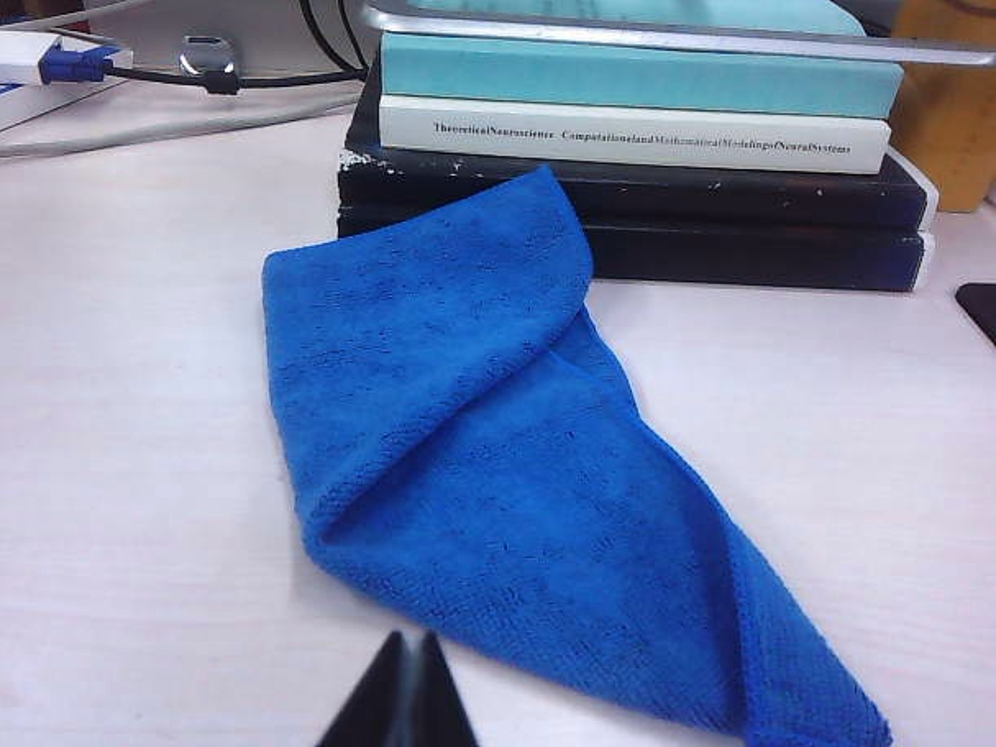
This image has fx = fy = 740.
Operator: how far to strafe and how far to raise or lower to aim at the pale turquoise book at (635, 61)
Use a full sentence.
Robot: To aim the arm at the pale turquoise book at (635, 61), jog it 3 inches to the right and 0 inches up.
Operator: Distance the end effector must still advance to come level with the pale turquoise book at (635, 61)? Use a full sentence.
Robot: Projected onto the approach axis, the distance from the fingertips to the pale turquoise book at (635, 61) comes to 13 inches.
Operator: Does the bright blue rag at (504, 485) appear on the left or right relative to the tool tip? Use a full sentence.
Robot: The bright blue rag at (504, 485) is positioned to the gripper's right.
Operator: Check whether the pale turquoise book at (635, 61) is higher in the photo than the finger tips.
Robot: Yes.
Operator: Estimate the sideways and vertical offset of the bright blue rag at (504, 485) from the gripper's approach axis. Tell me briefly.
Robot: You'd move 1 inch to the right and 4 inches down.
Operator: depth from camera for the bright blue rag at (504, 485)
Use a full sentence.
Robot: In this image, the depth of the bright blue rag at (504, 485) is roughly 10 inches.
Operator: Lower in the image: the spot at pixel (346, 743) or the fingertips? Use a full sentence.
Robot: In the image, the spot at pixel (346, 743) appears lower than the fingertips.
